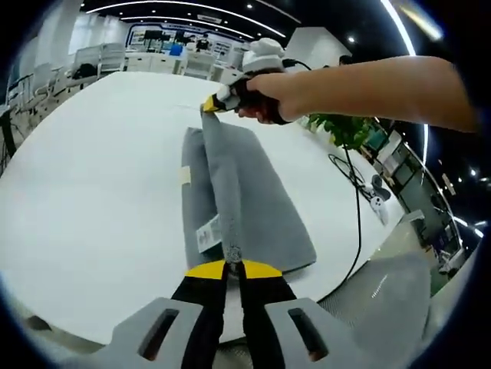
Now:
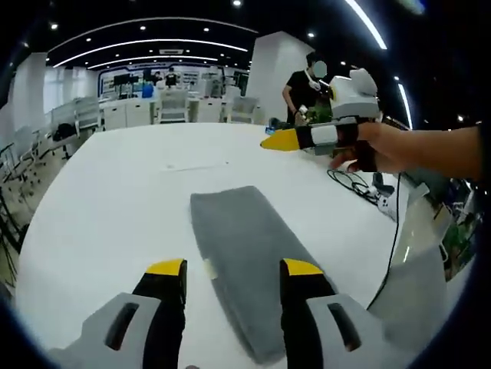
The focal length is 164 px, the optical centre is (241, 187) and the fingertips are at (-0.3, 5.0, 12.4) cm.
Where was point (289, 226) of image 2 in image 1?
[279, 175]
